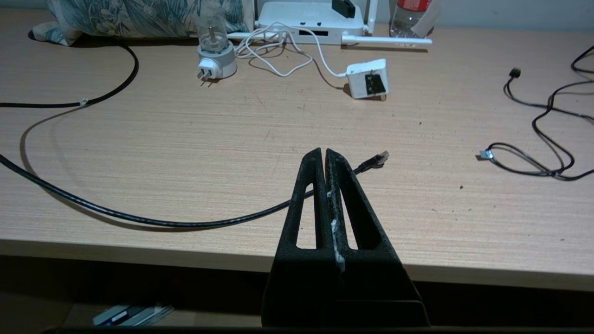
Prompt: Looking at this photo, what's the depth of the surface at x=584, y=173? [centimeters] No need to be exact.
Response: 39 cm

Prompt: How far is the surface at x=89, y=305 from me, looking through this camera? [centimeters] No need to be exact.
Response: 86 cm

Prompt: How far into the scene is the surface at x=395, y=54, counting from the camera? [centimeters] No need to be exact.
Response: 58 cm

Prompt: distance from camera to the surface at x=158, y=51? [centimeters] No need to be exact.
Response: 56 cm

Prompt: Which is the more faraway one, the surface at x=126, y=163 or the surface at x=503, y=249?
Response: the surface at x=126, y=163

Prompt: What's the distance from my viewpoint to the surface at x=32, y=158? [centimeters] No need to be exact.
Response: 37 cm

